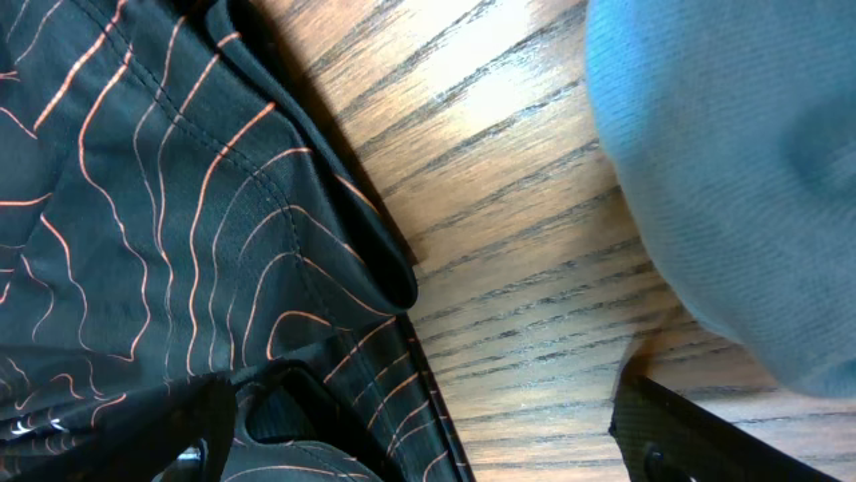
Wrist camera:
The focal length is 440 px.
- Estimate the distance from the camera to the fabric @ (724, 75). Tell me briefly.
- The fabric @ (724, 75) sits 0.047 meters from the camera.
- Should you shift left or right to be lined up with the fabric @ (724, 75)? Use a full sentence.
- Relative to the gripper, the fabric @ (724, 75) is on the right.
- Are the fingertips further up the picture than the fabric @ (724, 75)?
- No.
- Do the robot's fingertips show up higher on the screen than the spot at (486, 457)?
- Yes.
